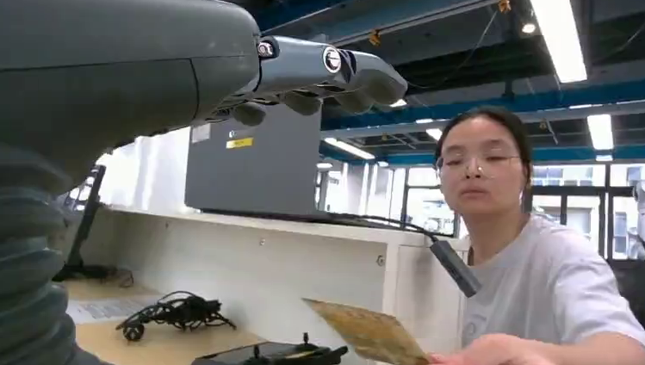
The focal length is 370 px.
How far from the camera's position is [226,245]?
905mm

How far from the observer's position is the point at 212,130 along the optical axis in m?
0.66

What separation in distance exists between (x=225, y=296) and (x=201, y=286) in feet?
0.34

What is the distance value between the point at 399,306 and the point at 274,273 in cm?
44.0

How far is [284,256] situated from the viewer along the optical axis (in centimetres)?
76.9

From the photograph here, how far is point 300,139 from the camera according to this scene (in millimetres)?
501

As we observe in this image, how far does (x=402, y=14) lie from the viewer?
2562 mm

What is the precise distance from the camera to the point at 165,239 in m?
1.10

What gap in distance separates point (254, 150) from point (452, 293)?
0.34 meters

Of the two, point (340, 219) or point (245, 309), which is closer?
point (340, 219)

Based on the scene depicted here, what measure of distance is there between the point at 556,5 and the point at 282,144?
2435 mm

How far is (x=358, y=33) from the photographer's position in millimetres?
2805

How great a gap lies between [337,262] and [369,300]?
3.65 inches

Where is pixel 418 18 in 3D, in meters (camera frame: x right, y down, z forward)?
(0.636, -1.095, 2.488)

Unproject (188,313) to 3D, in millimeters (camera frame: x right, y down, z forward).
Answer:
(-279, 273, 750)

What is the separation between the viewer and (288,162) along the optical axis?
0.51 m

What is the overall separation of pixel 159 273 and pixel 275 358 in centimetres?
77.3

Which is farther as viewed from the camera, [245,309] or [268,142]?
[245,309]

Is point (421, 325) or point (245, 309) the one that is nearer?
point (421, 325)

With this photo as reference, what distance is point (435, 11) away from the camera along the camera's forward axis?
2405 mm

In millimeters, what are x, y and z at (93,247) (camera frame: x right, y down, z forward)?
(-818, 232, 1281)
